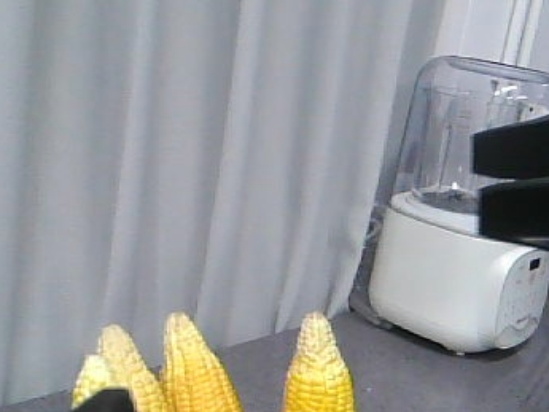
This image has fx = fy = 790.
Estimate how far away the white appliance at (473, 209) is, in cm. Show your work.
Real span: about 36.1 cm
Opposite edges: (446, 346), (502, 64)
Span in the image = sqrt((502 - 446)^2 + (346 - 64)^2) = 288 px
Depth = focal length * real span / span in the image = 790 * 36.1 / 288 = 99.0 cm
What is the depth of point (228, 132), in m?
0.812
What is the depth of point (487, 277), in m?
0.955
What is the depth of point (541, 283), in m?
1.041
